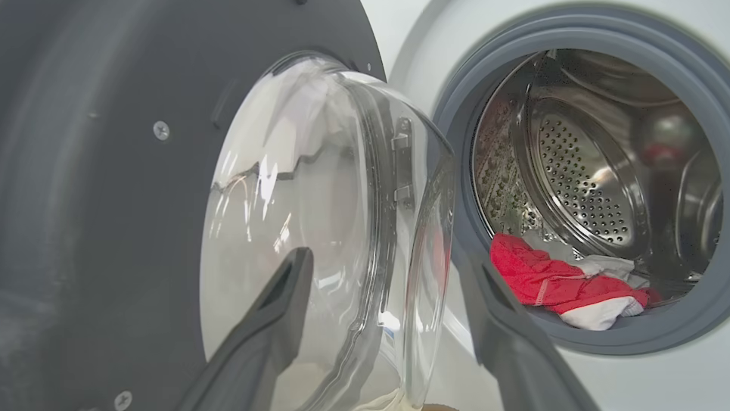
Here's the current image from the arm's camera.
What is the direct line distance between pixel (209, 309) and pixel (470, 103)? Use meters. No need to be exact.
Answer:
0.38 meters
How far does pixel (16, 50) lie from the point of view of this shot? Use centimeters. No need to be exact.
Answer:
13 centimeters
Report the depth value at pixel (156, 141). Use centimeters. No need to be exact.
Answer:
15 centimeters
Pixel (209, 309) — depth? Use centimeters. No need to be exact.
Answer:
17 centimeters
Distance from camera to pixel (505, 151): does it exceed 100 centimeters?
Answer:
no
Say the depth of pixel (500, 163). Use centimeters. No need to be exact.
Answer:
73 centimeters
